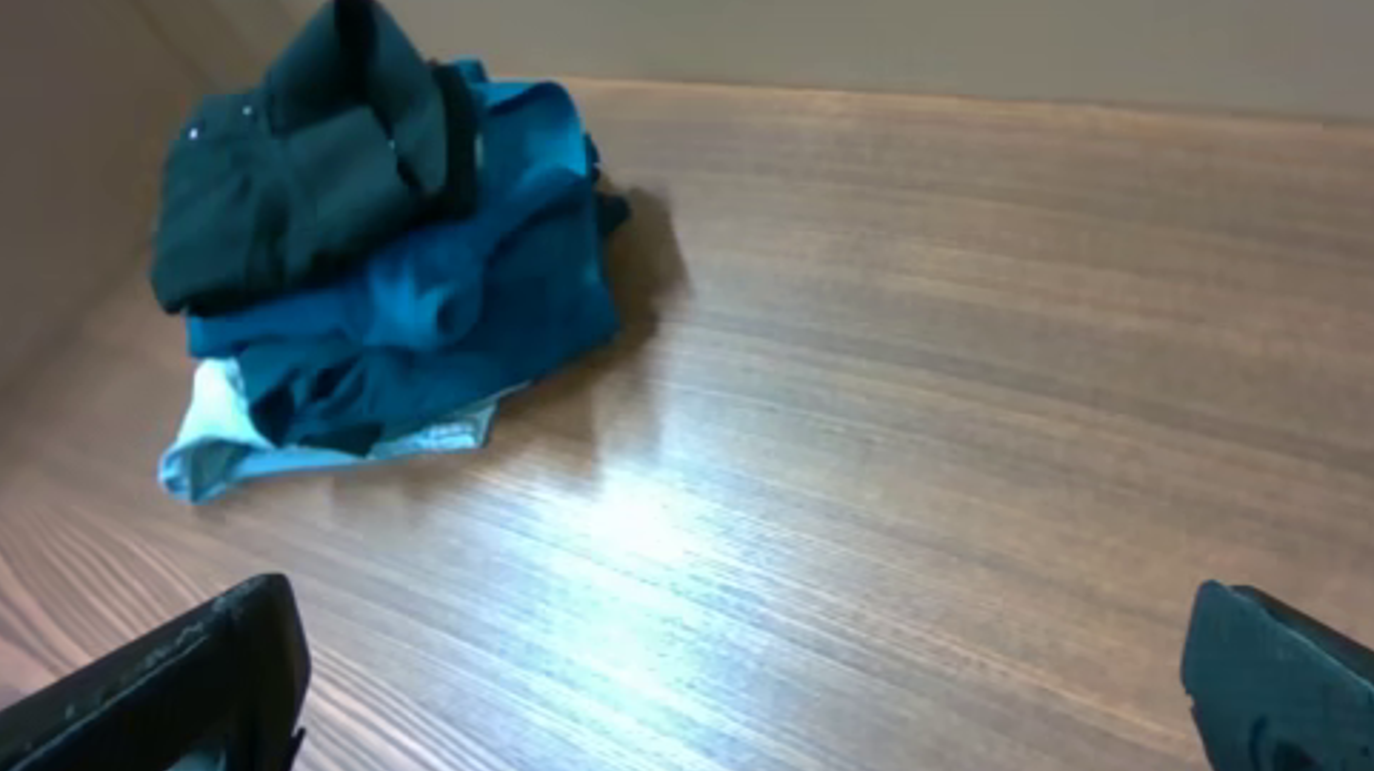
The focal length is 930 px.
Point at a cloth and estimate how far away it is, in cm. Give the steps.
Position in the image: (321, 158)
Edges: (159, 296), (445, 69)
Apparent span = sqrt((445 - 159)^2 + (296 - 69)^2) = 365 px
Physical span: about 21.8 cm
Depth = focal length * physical span / apparent span = 930 * 21.8 / 365 = 55.5 cm
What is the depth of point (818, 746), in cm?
42.0
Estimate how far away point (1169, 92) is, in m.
0.59
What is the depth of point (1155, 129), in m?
0.59
